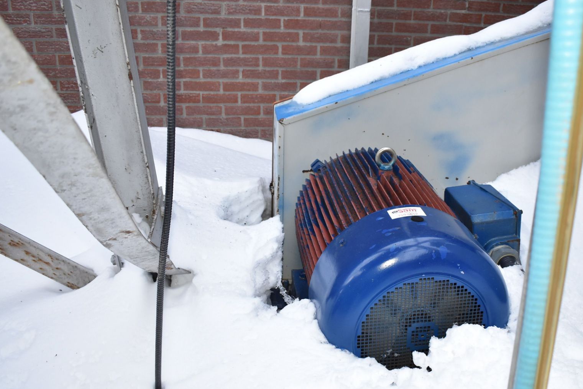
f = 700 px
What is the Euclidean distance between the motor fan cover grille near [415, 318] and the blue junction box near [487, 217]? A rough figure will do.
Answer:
2 feet
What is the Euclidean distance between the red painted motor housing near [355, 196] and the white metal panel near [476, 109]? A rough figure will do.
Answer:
3 feet
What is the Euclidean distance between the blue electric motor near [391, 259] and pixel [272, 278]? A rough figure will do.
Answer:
2 feet
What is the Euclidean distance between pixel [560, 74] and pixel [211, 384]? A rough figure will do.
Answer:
5 feet
